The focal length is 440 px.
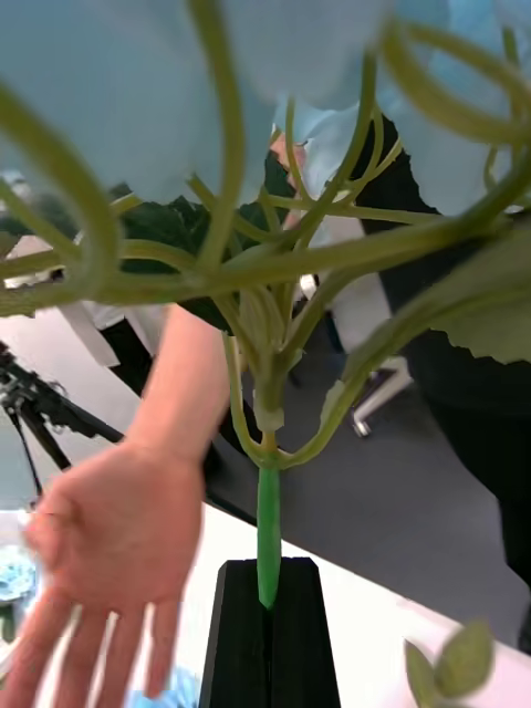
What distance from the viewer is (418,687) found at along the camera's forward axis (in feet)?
1.271

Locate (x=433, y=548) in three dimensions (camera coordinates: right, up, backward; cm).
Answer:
(51.1, -57.0, -127.5)

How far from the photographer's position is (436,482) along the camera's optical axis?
1.443 meters

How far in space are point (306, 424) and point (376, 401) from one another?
1.253 ft

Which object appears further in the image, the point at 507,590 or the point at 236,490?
the point at 236,490

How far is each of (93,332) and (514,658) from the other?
1.575m

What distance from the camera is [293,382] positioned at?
242.6cm

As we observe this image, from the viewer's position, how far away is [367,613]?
47.2 cm

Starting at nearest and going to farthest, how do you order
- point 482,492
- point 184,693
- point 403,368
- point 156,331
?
1. point 184,693
2. point 482,492
3. point 156,331
4. point 403,368

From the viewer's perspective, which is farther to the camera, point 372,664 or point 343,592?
point 343,592

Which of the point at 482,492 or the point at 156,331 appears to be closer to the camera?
the point at 482,492

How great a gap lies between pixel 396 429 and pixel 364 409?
0.148 metres

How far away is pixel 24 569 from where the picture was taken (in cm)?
75.7

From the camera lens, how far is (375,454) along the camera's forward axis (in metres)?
1.679

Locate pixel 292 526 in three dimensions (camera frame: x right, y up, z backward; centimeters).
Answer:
(12.0, -62.6, -159.3)

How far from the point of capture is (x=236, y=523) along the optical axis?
0.682 meters

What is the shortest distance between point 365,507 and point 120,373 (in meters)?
1.074

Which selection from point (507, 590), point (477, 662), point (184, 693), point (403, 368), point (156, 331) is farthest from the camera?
point (403, 368)

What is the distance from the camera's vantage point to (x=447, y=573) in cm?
120.0

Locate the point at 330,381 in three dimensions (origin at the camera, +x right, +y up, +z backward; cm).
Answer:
(36.3, -13.2, -225.2)

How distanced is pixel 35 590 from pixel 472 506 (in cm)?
118.4

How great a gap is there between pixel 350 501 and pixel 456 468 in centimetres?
38.0

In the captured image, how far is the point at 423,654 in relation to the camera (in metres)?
0.414
